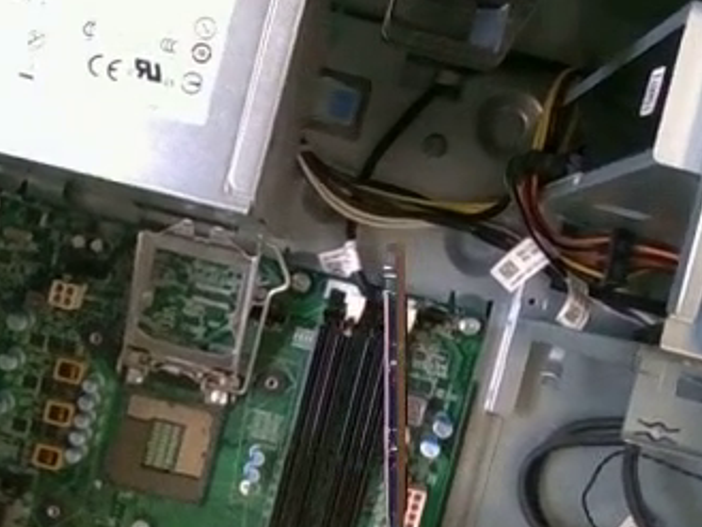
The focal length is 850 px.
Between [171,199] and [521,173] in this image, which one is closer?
[171,199]

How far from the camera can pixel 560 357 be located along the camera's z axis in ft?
1.137

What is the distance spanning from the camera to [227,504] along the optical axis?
0.346 metres

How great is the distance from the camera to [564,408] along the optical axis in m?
0.365

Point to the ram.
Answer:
(393, 410)

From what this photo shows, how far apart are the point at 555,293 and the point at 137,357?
176 millimetres

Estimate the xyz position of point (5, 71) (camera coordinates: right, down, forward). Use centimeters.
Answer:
(-8.4, -4.6, 20.4)

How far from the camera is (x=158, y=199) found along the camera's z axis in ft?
0.746

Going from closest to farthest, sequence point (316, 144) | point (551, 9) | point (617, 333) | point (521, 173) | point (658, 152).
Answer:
point (658, 152), point (551, 9), point (521, 173), point (617, 333), point (316, 144)

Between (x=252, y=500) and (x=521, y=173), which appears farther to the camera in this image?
(x=252, y=500)

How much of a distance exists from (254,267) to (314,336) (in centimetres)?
4.3

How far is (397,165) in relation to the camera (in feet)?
1.179

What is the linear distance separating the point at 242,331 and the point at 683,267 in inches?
7.02

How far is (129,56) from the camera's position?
0.675ft

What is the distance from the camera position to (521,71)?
1.182ft

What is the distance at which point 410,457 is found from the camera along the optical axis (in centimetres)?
34.9

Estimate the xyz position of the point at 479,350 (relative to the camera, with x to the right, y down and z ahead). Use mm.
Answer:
(53, 37, 353)

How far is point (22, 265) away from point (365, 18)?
175 mm
